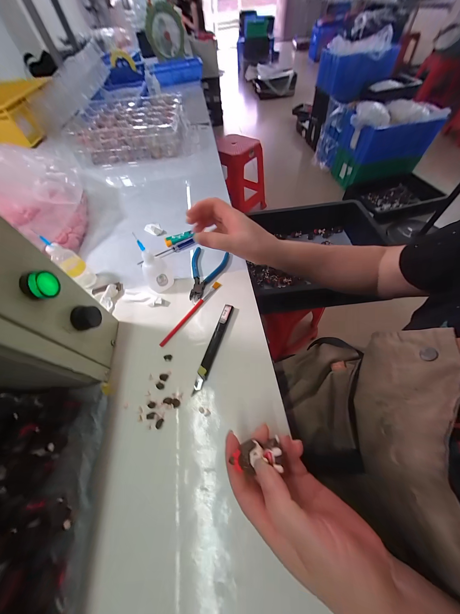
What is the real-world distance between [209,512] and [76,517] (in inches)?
5.22

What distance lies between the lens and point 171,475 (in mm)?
223

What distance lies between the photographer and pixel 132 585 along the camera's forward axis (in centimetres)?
17.8

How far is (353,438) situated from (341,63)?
242.2cm

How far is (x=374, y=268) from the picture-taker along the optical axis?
326mm

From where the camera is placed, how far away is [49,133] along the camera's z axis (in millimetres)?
820

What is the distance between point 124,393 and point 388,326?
3.184ft

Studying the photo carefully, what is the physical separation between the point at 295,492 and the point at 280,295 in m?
0.45

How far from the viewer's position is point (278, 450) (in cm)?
17.1

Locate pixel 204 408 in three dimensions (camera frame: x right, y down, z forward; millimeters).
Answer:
(-33, 131, 257)

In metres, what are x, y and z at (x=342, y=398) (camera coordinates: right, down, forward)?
(0.185, 0.149, 0.326)

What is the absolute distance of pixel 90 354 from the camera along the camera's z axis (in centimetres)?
25.9

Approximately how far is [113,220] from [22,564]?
21.87 inches

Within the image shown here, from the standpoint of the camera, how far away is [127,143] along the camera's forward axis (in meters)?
0.61

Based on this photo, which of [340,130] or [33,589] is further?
[340,130]

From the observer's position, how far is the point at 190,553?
0.19 metres

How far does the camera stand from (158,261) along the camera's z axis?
32.8 centimetres

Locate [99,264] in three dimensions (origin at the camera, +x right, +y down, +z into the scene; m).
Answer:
(-0.289, -0.095, 0.439)

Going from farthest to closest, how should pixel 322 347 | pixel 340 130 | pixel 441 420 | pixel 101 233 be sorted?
pixel 340 130, pixel 101 233, pixel 322 347, pixel 441 420

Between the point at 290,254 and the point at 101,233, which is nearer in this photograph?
the point at 290,254

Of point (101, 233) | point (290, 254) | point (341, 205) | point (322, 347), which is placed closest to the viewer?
point (290, 254)

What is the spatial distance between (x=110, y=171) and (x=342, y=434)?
0.93 metres

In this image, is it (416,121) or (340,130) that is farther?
(340,130)
